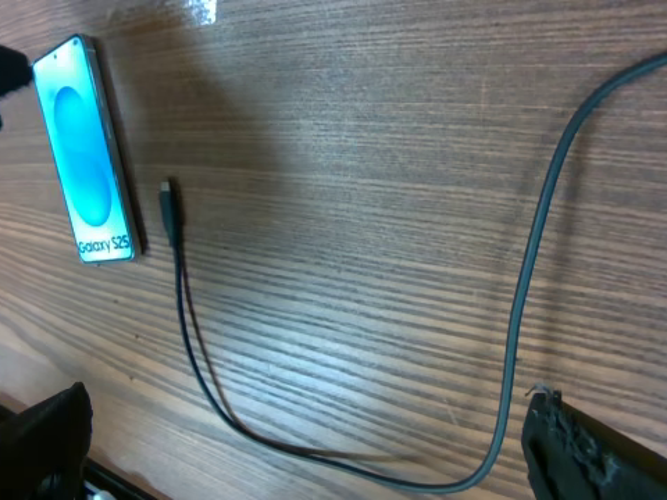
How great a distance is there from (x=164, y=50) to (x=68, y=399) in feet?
0.729

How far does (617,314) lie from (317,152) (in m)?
0.141

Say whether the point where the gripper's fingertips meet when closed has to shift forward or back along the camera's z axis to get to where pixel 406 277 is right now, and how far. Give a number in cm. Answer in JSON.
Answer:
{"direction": "forward", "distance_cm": 11.4}

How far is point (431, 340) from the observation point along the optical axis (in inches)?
8.25

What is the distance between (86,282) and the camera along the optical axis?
1.109ft

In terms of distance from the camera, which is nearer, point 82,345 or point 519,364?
point 519,364

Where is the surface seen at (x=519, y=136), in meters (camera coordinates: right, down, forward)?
(0.070, -0.043, 0.174)

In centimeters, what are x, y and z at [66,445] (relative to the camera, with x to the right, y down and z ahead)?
(-5.1, 3.7, 8.3)

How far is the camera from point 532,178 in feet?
0.574

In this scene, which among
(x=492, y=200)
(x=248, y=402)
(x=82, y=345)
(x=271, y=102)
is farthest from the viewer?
(x=82, y=345)

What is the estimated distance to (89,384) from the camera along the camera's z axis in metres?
0.371

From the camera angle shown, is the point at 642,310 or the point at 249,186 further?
the point at 249,186

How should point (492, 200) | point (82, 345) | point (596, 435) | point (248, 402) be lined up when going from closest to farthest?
point (596, 435) < point (492, 200) < point (248, 402) < point (82, 345)

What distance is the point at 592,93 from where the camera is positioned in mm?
160

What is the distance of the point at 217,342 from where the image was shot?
0.280m

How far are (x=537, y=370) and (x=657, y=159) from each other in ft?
0.297

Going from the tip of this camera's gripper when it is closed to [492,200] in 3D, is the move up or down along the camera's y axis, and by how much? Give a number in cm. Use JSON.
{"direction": "up", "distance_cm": 5.4}

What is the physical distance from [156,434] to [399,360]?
0.729ft

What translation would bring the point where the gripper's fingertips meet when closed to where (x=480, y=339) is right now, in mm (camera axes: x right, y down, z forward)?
(69, 4, 104)

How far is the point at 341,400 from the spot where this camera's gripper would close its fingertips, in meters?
0.155

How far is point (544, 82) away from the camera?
16.6 cm

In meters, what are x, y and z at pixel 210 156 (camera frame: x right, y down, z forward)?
(-0.069, -0.053, 0.249)

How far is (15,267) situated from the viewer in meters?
0.390

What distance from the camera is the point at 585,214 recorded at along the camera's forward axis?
0.555 ft

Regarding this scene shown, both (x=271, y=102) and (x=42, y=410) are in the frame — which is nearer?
(x=42, y=410)

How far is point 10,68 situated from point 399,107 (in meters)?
0.186

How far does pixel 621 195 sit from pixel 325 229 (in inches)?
4.80
